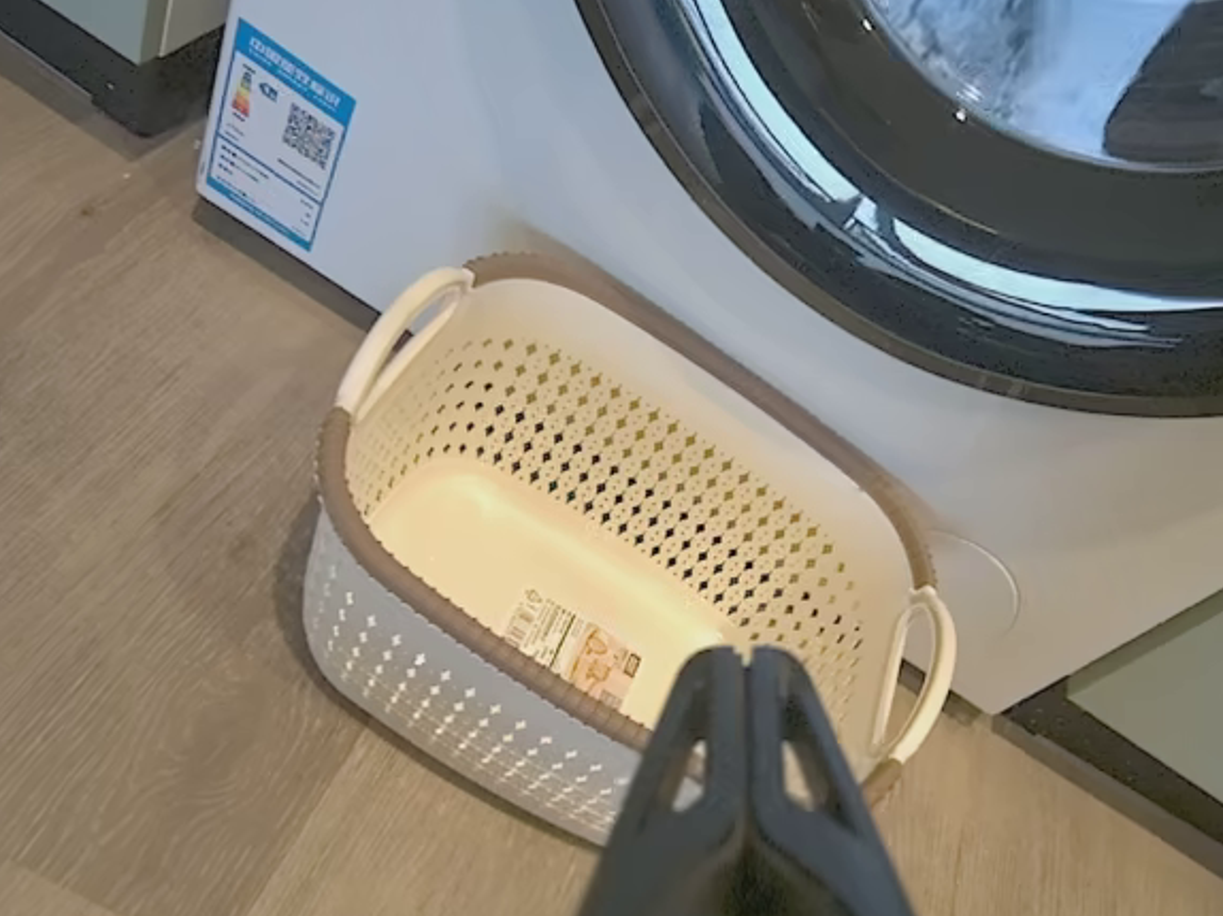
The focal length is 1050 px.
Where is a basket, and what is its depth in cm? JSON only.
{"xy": [595, 510], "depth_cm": 62.5}
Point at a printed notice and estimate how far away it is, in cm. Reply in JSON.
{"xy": [284, 116], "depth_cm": 53.9}
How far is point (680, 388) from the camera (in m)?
0.57
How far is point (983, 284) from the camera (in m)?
0.46
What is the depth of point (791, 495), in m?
0.59
